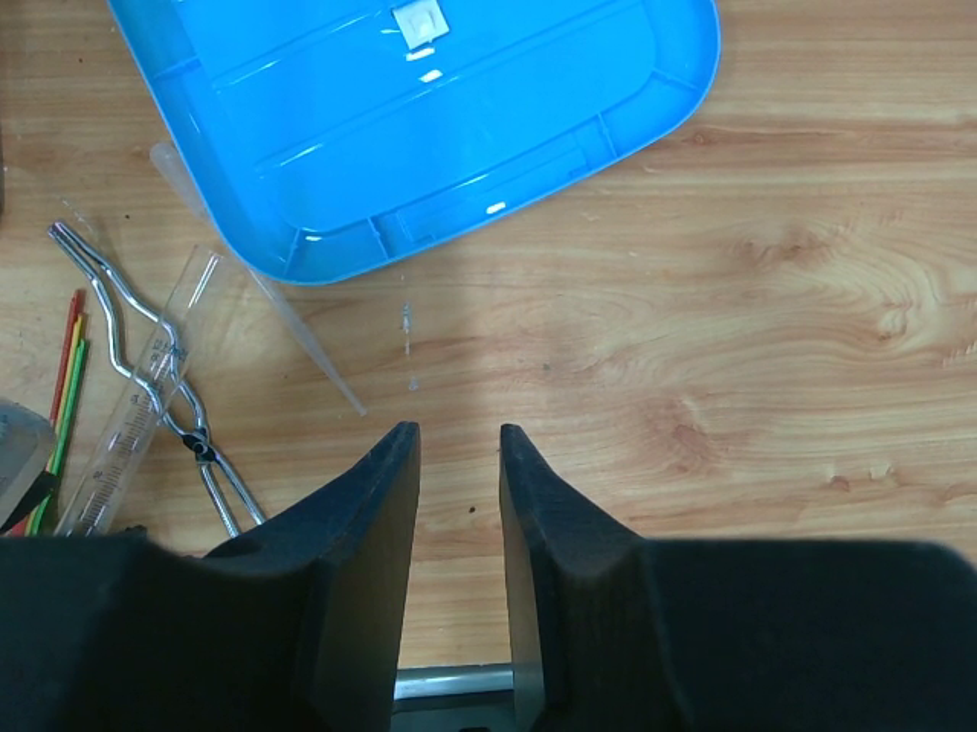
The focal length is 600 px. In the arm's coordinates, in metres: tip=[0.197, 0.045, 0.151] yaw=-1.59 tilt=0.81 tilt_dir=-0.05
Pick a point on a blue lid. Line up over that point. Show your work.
Blue lid: pixel (344, 148)
Where the gripper would land: (462, 385)
Gap right in the picture ~ -0.054 m
Gap up in the picture ~ 0.110 m
Picture right, in the arm's axes = (cos(yaw), sin(yaw)) = (cos(-1.59), sin(-1.59)) = (-0.019, -1.000)
Picture up, in the arm's axes = (-sin(yaw), cos(yaw)) = (1.000, -0.019)
Move = gap right * picture right + gap up * picture up = -0.054 * (-0.019, -1.000) + 0.110 * (1.000, -0.019) = (0.111, 0.052) m
New position = tip + move = (0.197, 0.045) + (0.111, 0.052) = (0.308, 0.097) m
Length of the move = sqrt(0.111**2 + 0.052**2) = 0.123 m
Lined up already (within 0.02 m)? 0.123 >= 0.02, so no
